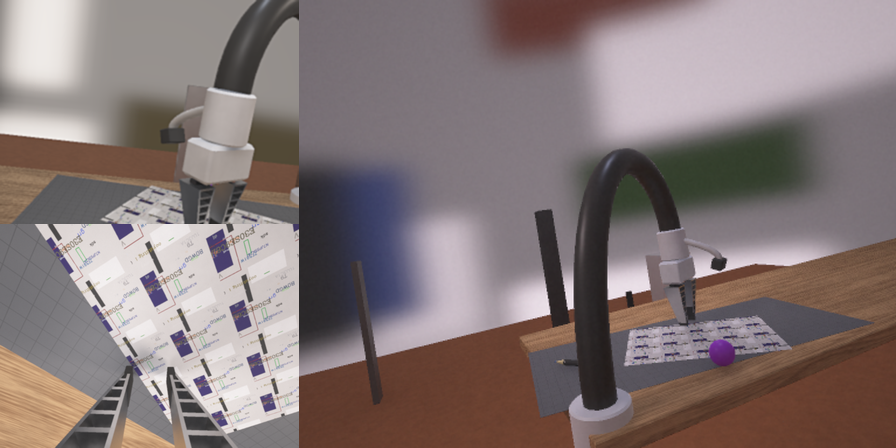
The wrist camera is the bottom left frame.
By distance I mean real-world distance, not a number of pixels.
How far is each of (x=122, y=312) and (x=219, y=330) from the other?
0.315 feet

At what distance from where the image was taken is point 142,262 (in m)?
0.114

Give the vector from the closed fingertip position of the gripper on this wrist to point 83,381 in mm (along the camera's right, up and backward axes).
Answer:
(-76, -12, -13)

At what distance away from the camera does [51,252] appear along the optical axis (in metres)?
0.113

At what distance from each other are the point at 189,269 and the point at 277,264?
0.235ft

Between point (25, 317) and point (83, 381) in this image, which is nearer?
point (25, 317)

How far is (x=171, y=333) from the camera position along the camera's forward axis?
0.136 m

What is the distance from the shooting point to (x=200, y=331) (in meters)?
0.134

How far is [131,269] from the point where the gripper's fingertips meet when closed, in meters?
0.102

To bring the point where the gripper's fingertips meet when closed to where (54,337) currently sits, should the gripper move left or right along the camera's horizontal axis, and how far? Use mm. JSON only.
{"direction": "left", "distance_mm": 98}

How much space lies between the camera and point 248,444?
0.632 feet

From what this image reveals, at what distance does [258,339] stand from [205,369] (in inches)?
2.34

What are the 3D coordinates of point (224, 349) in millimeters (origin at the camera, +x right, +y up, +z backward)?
(77, -14, -141)

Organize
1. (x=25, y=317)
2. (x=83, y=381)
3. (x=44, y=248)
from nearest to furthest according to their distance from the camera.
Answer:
1. (x=44, y=248)
2. (x=25, y=317)
3. (x=83, y=381)

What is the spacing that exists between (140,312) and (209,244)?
0.077m

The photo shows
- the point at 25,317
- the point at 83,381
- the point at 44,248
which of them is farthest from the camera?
the point at 83,381

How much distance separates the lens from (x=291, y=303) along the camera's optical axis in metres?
0.123

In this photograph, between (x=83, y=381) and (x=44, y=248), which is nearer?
(x=44, y=248)

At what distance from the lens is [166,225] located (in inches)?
4.12

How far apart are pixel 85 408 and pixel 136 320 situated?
13.4 centimetres

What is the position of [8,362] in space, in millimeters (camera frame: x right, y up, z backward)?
(-157, -30, -152)

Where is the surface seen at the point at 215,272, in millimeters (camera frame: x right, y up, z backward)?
(56, 54, -115)

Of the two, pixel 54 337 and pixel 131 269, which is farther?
pixel 54 337

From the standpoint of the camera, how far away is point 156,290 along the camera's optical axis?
0.122 m

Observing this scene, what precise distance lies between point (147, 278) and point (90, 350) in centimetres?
9.1

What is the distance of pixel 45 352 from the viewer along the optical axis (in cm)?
14.6
